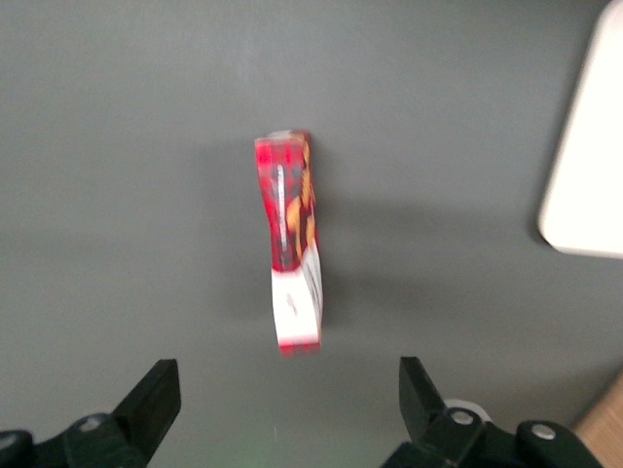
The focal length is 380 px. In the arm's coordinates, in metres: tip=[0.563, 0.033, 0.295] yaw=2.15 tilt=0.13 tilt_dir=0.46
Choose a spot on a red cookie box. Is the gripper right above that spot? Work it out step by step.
Red cookie box: pixel (290, 244)
Where the gripper would land: (303, 226)
Gap right in the picture ≈ -0.013 m
Gap up in the picture ≈ -0.013 m
Picture right, in the arm's axes = (cos(yaw), sin(yaw)) = (cos(2.15), sin(2.15)) = (-0.547, 0.837)
Picture up, in the arm's axes = (-sin(yaw), cos(yaw)) = (-0.837, -0.547)
Move = gap right × picture right + gap up × picture up = -0.013 × (-0.547, 0.837) + (-0.013) × (-0.837, -0.547) = (0.018, -0.004) m
Target = tip + move = (0.563, 0.033) + (0.018, -0.004) = (0.581, 0.029) m
Length of the move = √(0.018² + (-0.004)²) = 0.018 m
Lined up (within 0.02 m)? 0.018 < 0.02, so yes
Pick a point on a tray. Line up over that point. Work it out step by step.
Tray: pixel (589, 155)
Where the gripper would land: (303, 226)
Gap right in the picture ≈ 0.313 m
Gap up in the picture ≈ 0.060 m
Picture right, in the arm's axes = (cos(yaw), sin(yaw)) = (cos(2.15), sin(2.15)) = (-0.547, 0.837)
Picture up, in the arm's axes = (-sin(yaw), cos(yaw)) = (-0.837, -0.547)
Move = gap right × picture right + gap up × picture up = 0.313 × (-0.547, 0.837) + 0.060 × (-0.837, -0.547) = (-0.221, 0.229) m
Target = tip + move = (0.563, 0.033) + (-0.221, 0.229) = (0.342, 0.262) m
Length of the move = √((-0.221)² + 0.229²) = 0.318 m
Lined up to begin with (within 0.02 m)? 0.318 ≥ 0.02, so no
